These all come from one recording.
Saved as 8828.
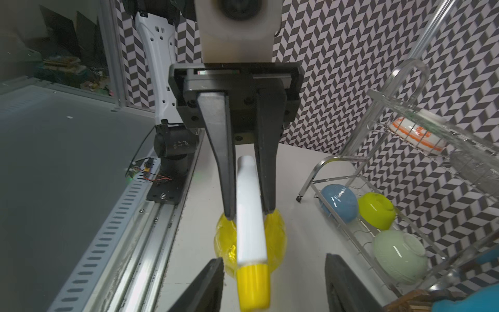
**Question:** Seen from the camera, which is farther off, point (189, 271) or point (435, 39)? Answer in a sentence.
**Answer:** It's point (435, 39).

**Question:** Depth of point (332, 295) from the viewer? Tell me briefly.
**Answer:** Close to 8.0 cm.

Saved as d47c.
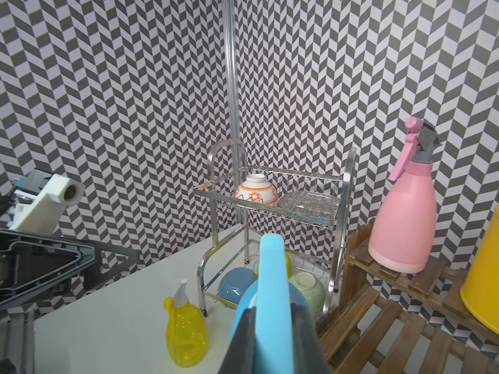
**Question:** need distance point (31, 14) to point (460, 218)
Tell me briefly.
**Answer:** Looks like 101.7 cm.

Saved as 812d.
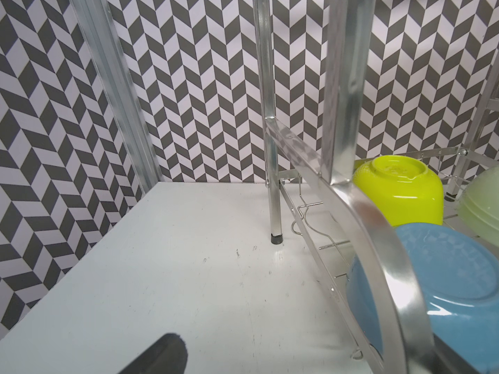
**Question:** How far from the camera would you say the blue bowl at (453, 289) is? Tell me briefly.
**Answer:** 13.3 cm or so.

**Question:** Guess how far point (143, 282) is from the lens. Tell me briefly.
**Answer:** Looks like 28.8 cm.

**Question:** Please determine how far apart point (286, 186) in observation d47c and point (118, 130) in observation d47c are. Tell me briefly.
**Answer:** ~56.6 cm

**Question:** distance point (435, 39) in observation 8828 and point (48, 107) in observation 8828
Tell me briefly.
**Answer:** About 127.2 cm apart.

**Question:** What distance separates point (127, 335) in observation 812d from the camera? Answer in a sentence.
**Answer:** The camera is 23.5 cm from point (127, 335) in observation 812d.

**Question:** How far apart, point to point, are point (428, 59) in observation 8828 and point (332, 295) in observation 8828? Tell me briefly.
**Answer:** About 85.9 cm apart.

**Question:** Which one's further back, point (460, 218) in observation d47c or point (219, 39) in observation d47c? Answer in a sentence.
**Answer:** That's point (219, 39) in observation d47c.

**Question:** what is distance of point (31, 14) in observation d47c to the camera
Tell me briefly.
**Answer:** Maybe 47.2 cm.

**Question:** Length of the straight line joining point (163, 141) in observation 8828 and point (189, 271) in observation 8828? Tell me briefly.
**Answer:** Around 24.4 cm.

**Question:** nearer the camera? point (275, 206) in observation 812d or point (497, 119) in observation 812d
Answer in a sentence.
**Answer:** Point (275, 206) in observation 812d sits closer.

